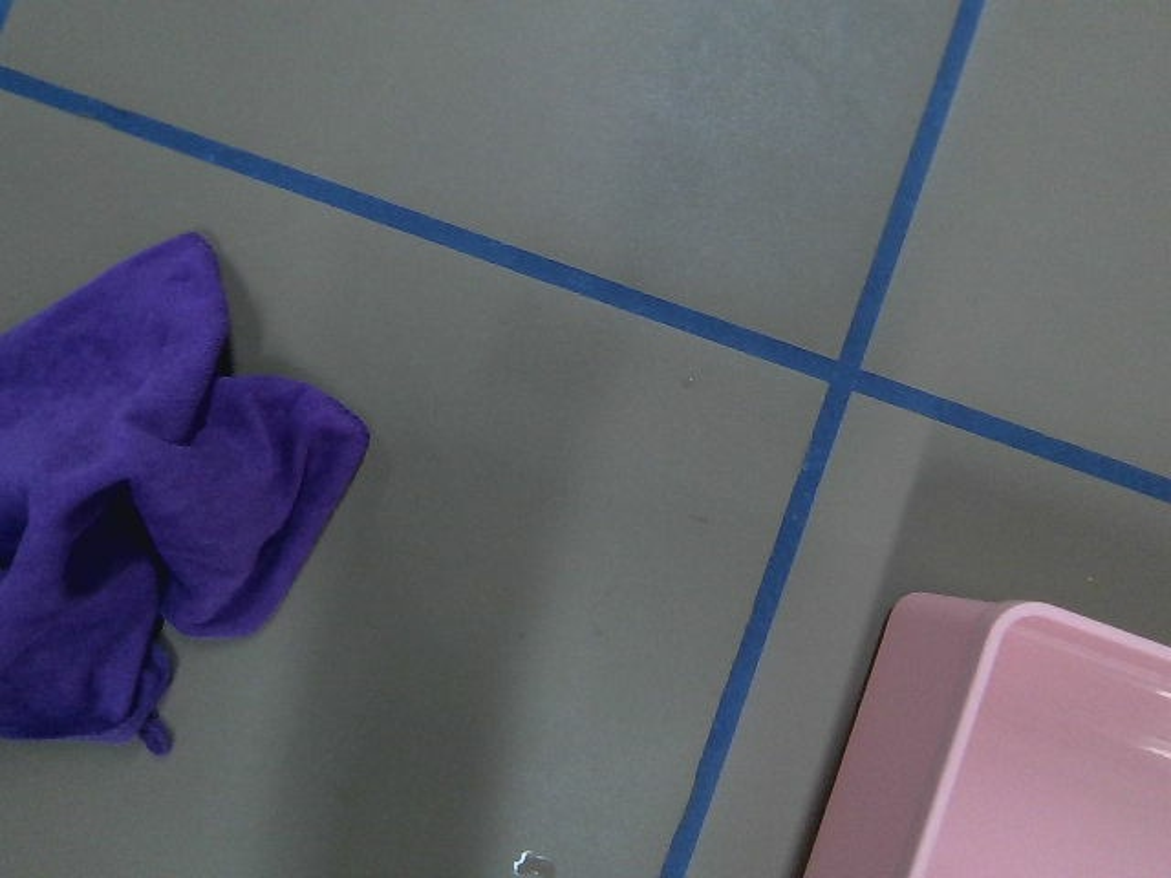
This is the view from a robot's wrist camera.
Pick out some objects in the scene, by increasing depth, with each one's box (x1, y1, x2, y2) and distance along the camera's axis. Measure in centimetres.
1. purple cloth: [0, 234, 368, 752]; 28.0 cm
2. pink plastic bin: [805, 594, 1171, 878]; 35.3 cm

